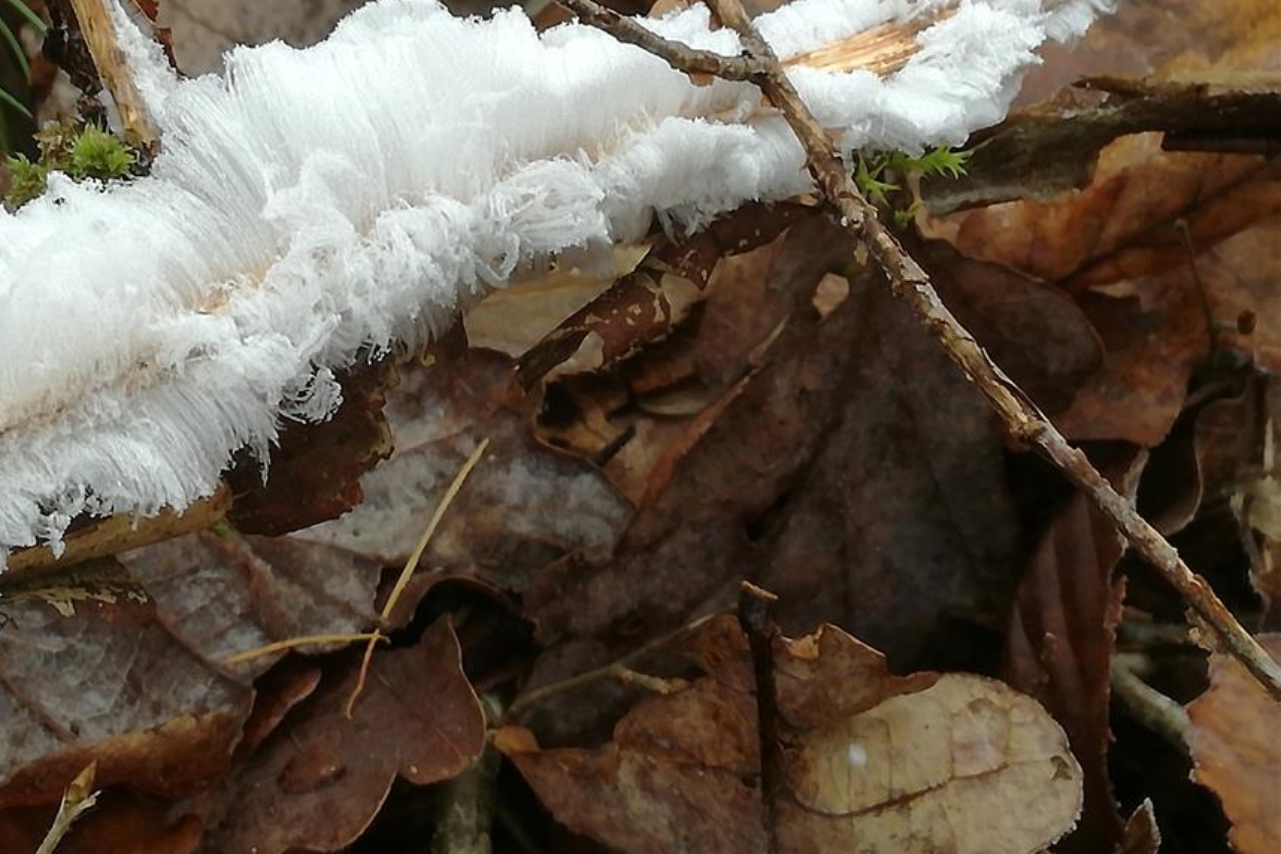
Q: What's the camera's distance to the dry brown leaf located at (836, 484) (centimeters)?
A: About 23.0 cm.
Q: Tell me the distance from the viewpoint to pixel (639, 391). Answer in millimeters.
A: About 246 mm.
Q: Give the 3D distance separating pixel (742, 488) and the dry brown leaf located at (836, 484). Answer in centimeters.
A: About 1.1 cm.
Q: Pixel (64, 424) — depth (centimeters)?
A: About 17.3 cm.
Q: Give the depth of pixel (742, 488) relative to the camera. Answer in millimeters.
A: About 229 mm.
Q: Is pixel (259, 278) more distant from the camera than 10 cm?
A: Yes.
